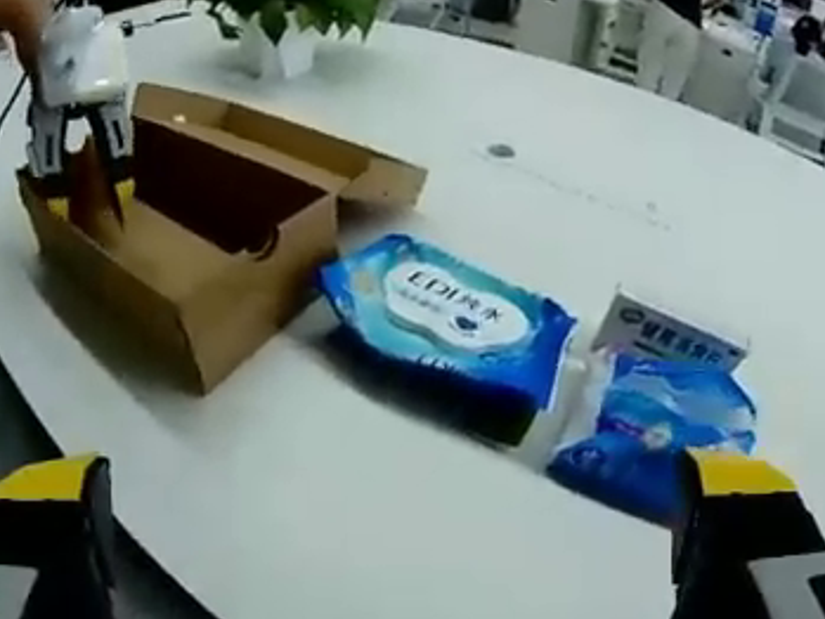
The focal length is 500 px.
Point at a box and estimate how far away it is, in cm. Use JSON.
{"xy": [228, 235], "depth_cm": 46.3}
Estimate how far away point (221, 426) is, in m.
0.304
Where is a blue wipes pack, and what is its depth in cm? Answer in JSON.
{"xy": [426, 310], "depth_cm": 34.3}
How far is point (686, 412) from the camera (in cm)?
25.0
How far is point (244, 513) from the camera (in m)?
0.255
